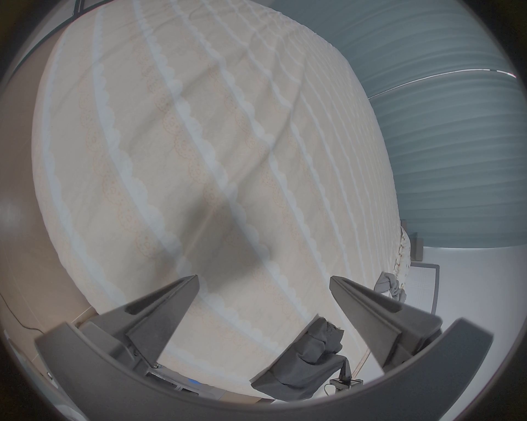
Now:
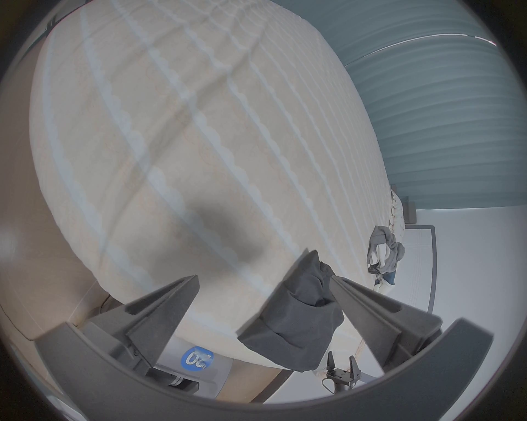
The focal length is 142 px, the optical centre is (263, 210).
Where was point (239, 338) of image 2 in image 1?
[252, 385]
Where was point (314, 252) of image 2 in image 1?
[323, 319]
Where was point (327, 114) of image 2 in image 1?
[355, 172]
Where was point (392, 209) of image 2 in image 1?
[400, 248]
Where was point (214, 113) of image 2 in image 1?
[253, 206]
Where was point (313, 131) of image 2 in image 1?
[341, 200]
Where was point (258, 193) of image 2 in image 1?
[285, 281]
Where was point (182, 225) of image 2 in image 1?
[220, 320]
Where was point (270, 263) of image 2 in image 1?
[286, 332]
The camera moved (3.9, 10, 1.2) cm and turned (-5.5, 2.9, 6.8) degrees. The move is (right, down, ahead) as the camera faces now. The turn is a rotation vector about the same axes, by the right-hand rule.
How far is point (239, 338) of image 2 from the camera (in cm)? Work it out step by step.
In image 1: (252, 385)
Lens distortion: too large to triangulate
Estimated depth ≈ 14.5 cm
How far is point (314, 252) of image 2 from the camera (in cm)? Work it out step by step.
In image 1: (323, 319)
Lens distortion: too large to triangulate
Estimated depth ≈ 22.3 cm
